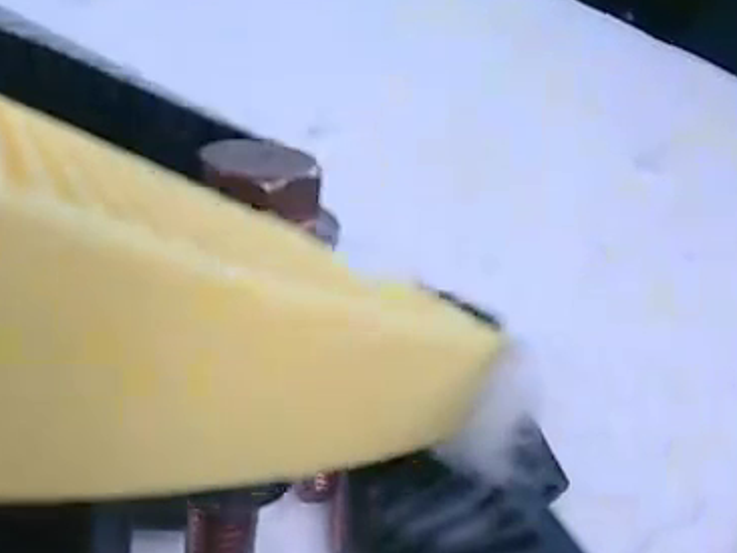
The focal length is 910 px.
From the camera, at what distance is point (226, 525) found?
132 mm

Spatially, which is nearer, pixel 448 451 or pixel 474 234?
pixel 448 451

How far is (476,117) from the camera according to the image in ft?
1.336

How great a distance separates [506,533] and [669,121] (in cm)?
38.4

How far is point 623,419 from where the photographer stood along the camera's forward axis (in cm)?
29.6

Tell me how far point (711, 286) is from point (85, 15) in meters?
0.288

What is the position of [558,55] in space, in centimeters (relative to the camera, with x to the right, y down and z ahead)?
(9.6, -11.2, 46.5)

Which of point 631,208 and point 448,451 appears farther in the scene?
point 631,208

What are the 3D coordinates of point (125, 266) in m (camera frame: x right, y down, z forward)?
(-0.019, -0.001, 0.070)

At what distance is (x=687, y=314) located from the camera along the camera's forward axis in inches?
13.36

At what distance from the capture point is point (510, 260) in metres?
0.340

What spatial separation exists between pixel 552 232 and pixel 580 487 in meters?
0.117

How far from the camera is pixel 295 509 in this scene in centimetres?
24.6

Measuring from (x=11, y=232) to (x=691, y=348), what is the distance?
0.976 ft

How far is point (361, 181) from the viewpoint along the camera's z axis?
354mm

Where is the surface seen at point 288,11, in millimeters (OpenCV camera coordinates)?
(-39, -131, 442)

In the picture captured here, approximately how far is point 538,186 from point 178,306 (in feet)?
1.052

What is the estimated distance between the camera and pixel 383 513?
0.094 m

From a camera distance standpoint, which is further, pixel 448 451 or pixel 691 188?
pixel 691 188

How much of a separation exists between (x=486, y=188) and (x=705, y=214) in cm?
9.5

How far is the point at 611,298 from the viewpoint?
0.337m
